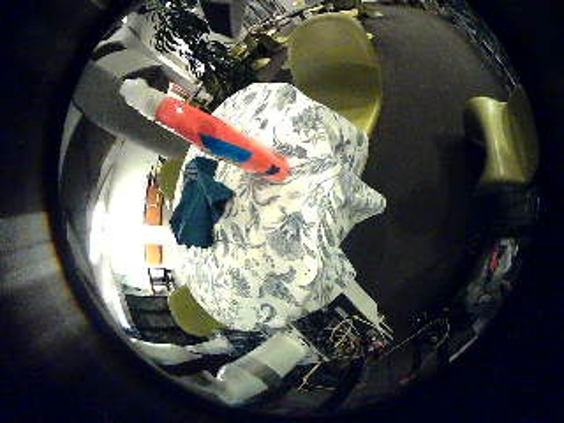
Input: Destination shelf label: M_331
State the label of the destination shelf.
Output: M_331
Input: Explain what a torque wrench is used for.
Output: A torque wrench is used to tighten a bolt or nut to a specific torque.
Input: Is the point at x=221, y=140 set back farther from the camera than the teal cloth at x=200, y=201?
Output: nope
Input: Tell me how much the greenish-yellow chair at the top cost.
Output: I can't tell what the chair cost from a photo.
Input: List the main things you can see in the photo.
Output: There is a table with a patterned tablecloth, a red bottle-like object with a pale end, a crumpled cloth, greenish-yellow chairs and some leafy plants.
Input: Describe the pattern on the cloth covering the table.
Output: Dark floral and leafy print on white
